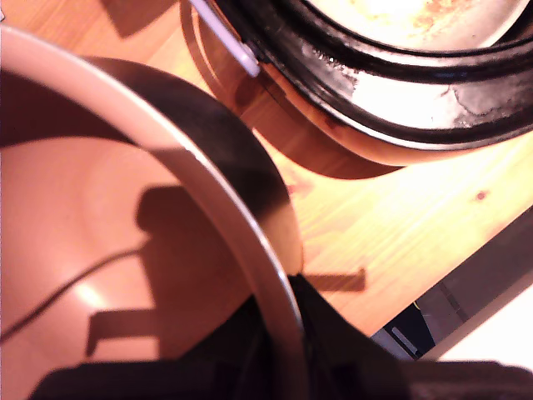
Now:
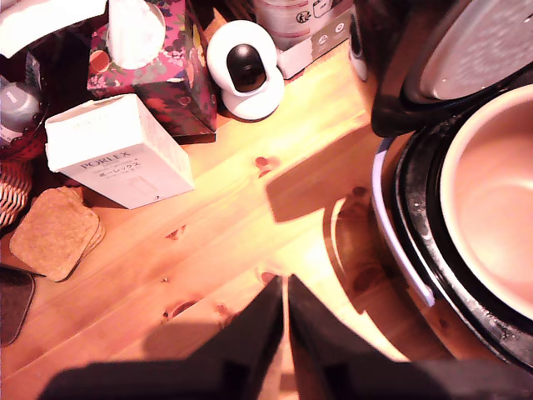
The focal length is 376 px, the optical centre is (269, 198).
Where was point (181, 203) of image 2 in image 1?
out of view
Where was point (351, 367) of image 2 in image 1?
on the gripper
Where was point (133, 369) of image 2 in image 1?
on the gripper
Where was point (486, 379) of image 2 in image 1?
on the gripper
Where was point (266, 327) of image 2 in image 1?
on the gripper
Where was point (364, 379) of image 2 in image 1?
on the gripper
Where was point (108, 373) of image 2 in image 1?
on the gripper
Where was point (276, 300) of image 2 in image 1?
on the gripper
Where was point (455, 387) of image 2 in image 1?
on the gripper
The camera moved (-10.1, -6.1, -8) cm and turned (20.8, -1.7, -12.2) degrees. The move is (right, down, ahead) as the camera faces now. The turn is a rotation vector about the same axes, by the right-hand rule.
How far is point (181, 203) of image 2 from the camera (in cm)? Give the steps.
Match in image 1: out of view, so can't triangulate
Estimated depth ≈ 44.1 cm
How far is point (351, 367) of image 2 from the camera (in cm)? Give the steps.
Match in image 1: it moves with the camera, so can't triangulate
Estimated depth ≈ 5.8 cm
